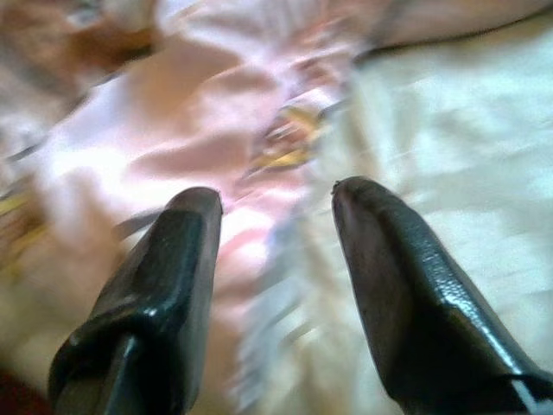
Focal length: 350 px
Prompt: Length of the straight line joining the pale sheet seen at [450, 113] and point [227, 396] in cm? Answer in JSON.
Response: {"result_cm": 30.8}

Prompt: Looking at this photo, is point [370, 22] farther from the camera than point [227, 396]? Answer in JSON.
Response: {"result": true}

Prompt: How far apart are point [370, 22] and point [273, 256] in real space, point to point in cm? Answer in JSON.
Response: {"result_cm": 26.2}

Prompt: Please estimate how far point [382, 38] lies from point [170, 103]. Answer in cm. Answer in JSON.
Response: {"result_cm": 21.4}

